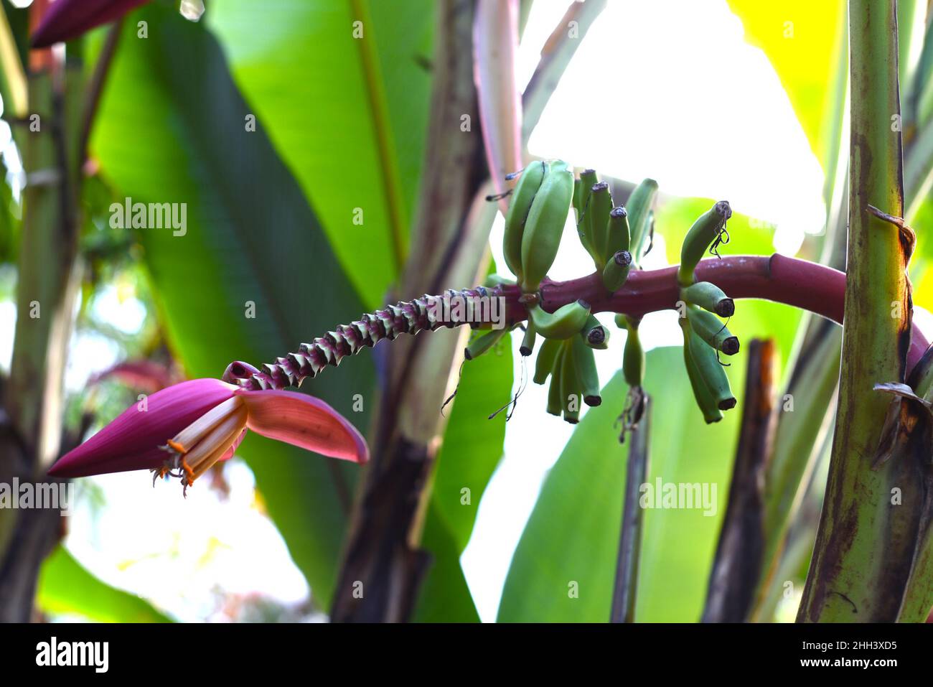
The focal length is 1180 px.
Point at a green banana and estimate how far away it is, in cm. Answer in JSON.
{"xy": [546, 224], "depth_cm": 78.5}
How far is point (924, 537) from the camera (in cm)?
74.1
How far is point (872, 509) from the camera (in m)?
0.75
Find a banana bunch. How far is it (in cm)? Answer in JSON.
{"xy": [614, 268], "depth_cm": 75.4}
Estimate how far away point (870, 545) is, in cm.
74.8
